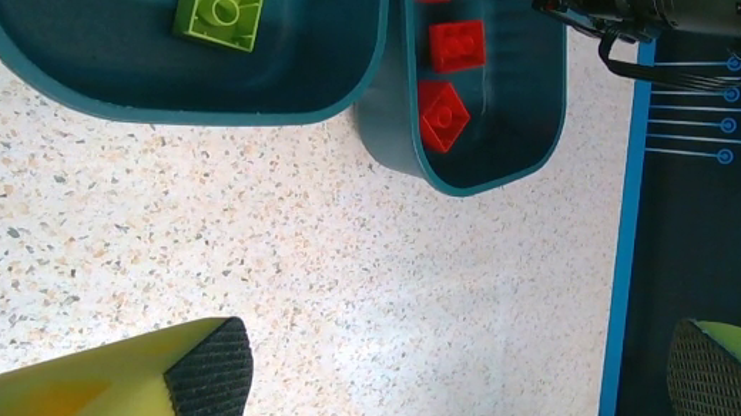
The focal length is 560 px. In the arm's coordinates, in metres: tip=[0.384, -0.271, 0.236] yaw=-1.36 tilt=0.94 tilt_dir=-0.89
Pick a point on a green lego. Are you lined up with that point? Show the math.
Green lego: pixel (218, 10)
Where the gripper would land if lowered vertically: (60, 192)
Offset right in the image ~ 0.065 m
Offset up in the image ~ 0.082 m
Image right, in the arm's axes = (cos(yaw), sin(yaw)) = (cos(-1.36), sin(-1.36)) = (0.209, -0.978)
Image up, in the arm's axes = (-sin(yaw), cos(yaw)) = (0.978, 0.209)
Move = offset right * image right + offset up * image up = 0.065 * (0.209, -0.978) + 0.082 * (0.978, 0.209) = (0.094, -0.046) m
Target = tip + move = (0.384, -0.271) + (0.094, -0.046) = (0.478, -0.317) m
Distance to move = sqrt(0.094**2 + (-0.046)**2) = 0.105 m
Lined up (within 0.02 m)? 0.105 >= 0.02, so no
